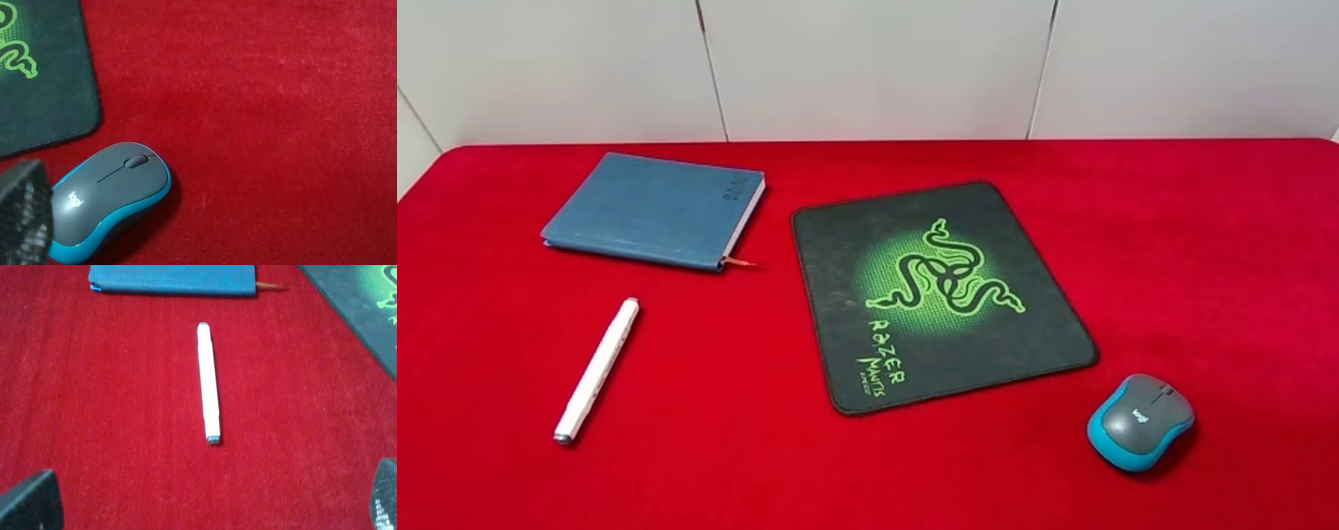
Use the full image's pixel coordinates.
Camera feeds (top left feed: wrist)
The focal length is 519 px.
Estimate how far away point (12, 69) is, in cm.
45.6
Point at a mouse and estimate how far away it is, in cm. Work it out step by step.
Location: (107, 198)
Edge pixels: (74, 168), (119, 223)
Size in pixels = √((119 - 74)² + (223 - 168)²) = 71 px
Actual size ≈ 5.0 cm
Distance = focal length · actual size / size in pixels = 519 · 5.0 / 71 = 36.5 cm
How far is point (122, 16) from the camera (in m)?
0.499
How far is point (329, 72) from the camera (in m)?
0.451
